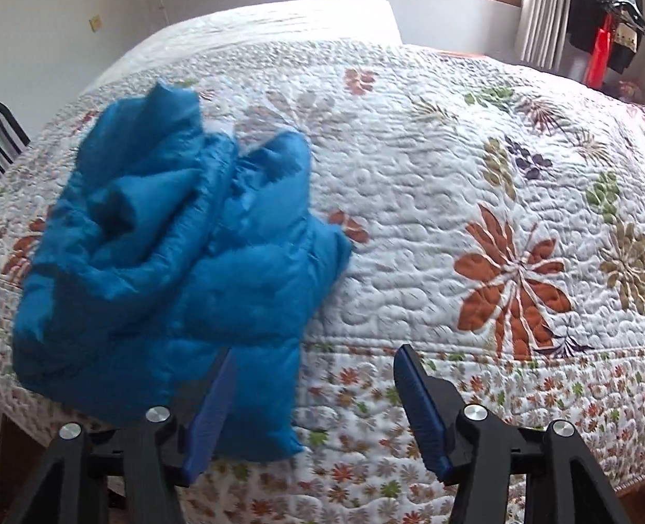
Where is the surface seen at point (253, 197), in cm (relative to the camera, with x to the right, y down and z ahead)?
(-4.8, -4.5, 21.7)

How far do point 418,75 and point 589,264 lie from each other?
1.262ft

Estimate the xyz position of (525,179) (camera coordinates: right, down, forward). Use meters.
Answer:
(0.261, -0.107, 0.343)

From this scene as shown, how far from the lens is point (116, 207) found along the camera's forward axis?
0.504ft

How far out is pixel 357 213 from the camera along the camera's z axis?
0.291 metres

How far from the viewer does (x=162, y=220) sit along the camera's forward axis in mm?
165

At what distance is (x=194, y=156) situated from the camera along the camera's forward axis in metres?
0.194

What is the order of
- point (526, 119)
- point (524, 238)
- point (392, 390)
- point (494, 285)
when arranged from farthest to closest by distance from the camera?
point (526, 119) > point (524, 238) > point (494, 285) > point (392, 390)

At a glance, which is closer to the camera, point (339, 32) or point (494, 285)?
point (494, 285)

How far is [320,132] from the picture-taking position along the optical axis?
1.200 feet

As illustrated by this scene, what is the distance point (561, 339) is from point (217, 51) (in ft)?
2.814

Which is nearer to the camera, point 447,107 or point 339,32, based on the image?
point 447,107

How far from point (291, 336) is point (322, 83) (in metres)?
0.419

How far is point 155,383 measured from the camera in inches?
6.15

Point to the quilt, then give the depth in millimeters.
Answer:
(498, 205), 310 millimeters

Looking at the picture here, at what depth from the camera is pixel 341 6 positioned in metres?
0.826

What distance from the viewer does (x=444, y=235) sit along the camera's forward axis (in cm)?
26.8

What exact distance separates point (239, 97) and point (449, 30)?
181.6cm

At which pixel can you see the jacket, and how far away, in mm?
[170,268], 157 mm
